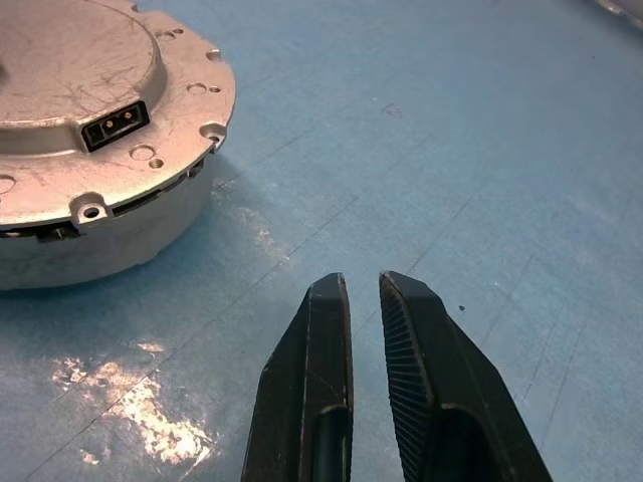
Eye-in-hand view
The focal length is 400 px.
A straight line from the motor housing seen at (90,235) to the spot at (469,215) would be 6.1 inches long.
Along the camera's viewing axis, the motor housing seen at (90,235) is 3.9 inches out.
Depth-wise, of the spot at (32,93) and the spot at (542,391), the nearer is the spot at (32,93).
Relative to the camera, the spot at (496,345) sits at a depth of 6.0 inches.
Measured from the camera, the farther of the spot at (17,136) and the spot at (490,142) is the spot at (490,142).
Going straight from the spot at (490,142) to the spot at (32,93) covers 8.2 inches.
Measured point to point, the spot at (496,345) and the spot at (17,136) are 6.4 inches apart.
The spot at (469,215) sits 7.3 inches from the camera.
